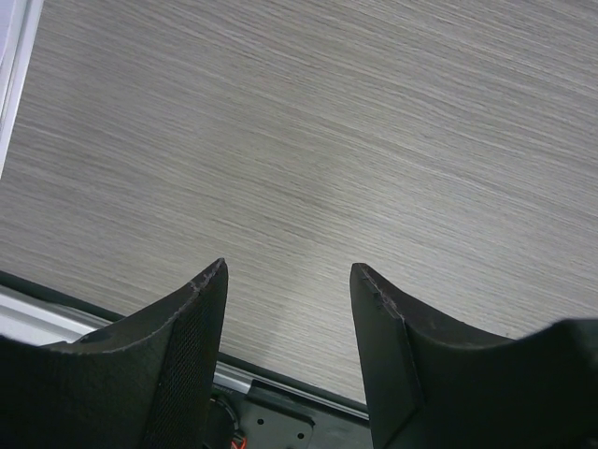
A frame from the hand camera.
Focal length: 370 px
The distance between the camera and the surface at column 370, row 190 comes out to twelve inches.
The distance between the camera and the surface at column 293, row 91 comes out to twelve inches.
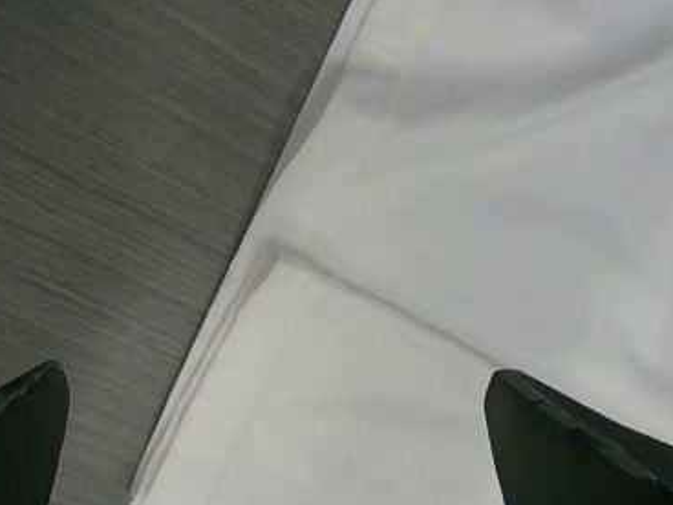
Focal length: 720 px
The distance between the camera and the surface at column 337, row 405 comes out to twelve inches.
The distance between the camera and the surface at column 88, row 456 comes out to eleven inches.
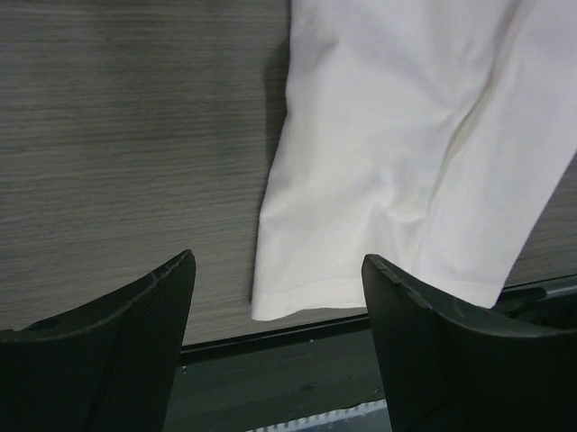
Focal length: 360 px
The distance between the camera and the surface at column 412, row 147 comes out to ten inches.
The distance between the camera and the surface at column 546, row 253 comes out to thirteen inches.
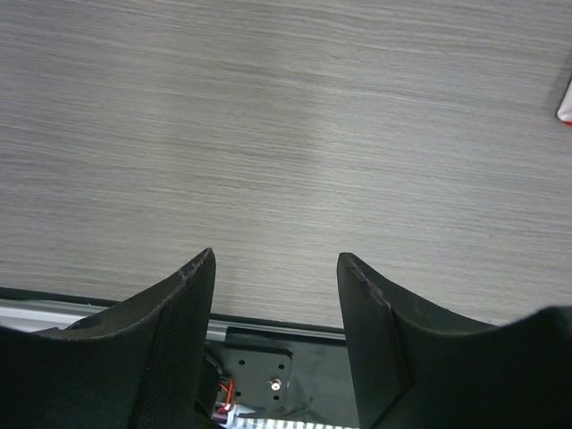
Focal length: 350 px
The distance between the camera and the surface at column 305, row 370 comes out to fourteen inches.
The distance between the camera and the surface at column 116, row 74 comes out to eleven inches.
